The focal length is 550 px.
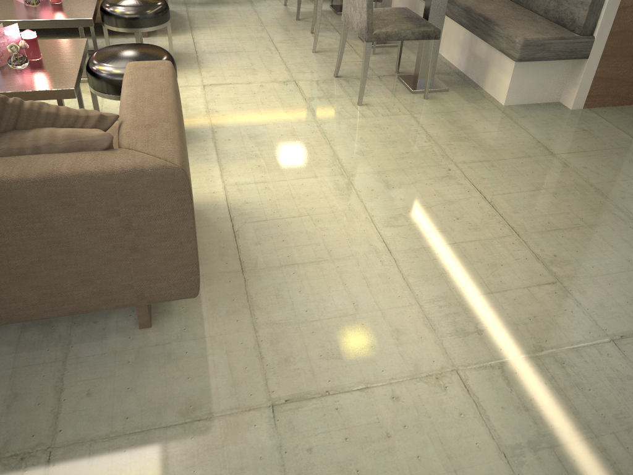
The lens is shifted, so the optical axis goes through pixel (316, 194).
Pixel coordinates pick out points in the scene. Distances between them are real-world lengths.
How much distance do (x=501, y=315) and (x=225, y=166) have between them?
1.42 metres

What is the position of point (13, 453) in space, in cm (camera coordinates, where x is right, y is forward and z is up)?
(-79, 142, -67)

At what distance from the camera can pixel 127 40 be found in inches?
159

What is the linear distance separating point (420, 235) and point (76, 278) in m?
1.33

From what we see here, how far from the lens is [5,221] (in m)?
1.41

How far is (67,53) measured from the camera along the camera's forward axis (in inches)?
105

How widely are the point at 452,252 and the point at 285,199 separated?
757mm

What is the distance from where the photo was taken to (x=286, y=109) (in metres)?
3.21

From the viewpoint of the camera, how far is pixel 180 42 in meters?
4.06

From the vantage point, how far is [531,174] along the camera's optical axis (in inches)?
107

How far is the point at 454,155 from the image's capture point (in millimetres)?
2852

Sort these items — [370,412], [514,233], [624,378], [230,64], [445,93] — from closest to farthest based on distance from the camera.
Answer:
[370,412]
[624,378]
[514,233]
[445,93]
[230,64]

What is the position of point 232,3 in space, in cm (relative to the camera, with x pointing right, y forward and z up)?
(-77, 500, 175)

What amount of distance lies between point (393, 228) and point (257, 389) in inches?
37.5

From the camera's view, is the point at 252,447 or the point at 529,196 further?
the point at 529,196

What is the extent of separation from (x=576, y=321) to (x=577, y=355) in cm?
16

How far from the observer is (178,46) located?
400cm

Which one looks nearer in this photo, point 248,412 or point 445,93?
point 248,412

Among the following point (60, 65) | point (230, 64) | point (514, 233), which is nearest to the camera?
point (514, 233)

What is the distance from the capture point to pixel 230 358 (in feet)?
5.60

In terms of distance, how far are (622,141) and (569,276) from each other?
1373mm

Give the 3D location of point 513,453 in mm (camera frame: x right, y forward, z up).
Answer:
(538, 1492, -706)

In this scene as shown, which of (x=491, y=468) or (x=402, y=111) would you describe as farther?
(x=402, y=111)
